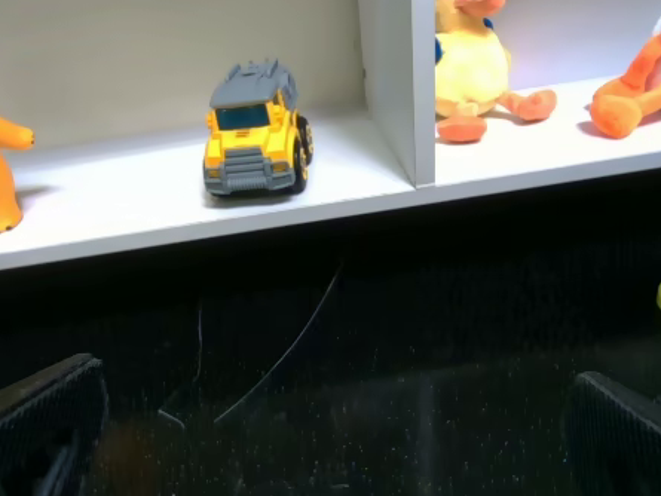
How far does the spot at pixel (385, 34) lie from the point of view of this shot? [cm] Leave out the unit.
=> 33.0
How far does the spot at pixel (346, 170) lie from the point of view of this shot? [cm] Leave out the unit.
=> 33.5
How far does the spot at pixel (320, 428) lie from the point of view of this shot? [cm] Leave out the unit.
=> 27.2
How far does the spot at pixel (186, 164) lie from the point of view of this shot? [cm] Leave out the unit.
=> 37.9
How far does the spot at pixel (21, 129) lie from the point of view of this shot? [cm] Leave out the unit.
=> 31.6
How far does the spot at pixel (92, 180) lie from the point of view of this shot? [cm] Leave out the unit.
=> 37.2
